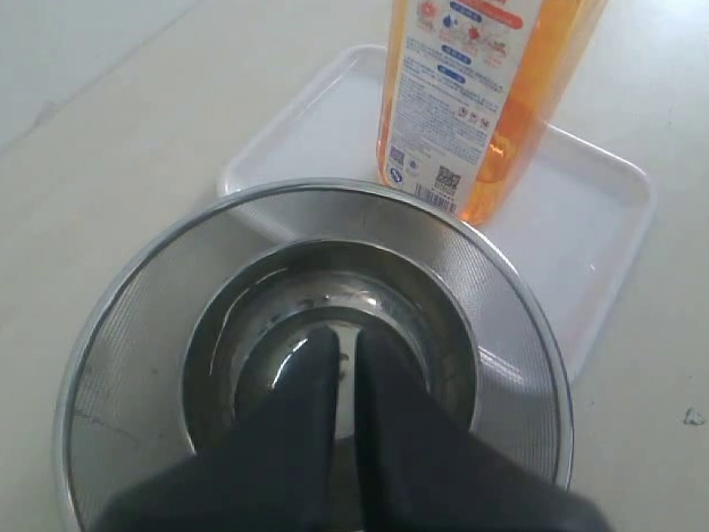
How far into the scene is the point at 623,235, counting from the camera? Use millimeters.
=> 371 millimeters
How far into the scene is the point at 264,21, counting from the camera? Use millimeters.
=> 492 millimeters
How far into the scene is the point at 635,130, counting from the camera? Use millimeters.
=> 414 millimeters
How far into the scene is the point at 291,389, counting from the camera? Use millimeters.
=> 98 millimeters
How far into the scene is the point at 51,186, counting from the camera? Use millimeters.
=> 409 millimeters
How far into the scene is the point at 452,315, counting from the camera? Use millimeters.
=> 284 millimeters
